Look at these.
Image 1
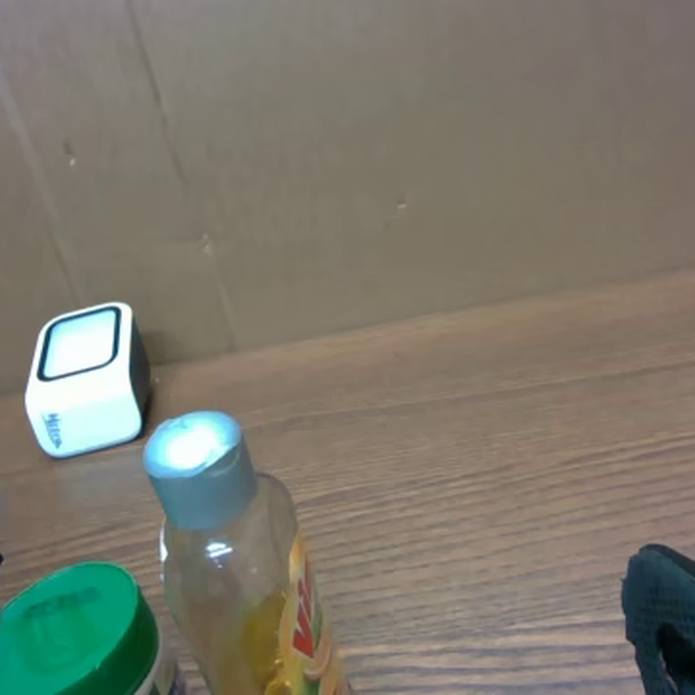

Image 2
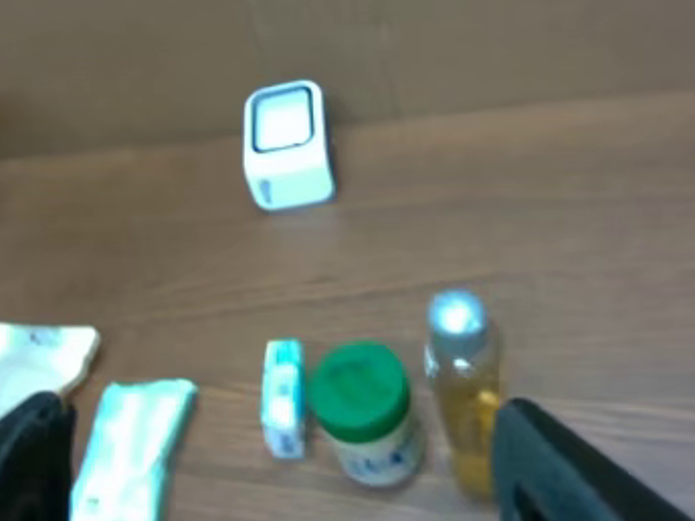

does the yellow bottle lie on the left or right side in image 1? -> left
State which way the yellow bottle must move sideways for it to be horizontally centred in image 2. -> left
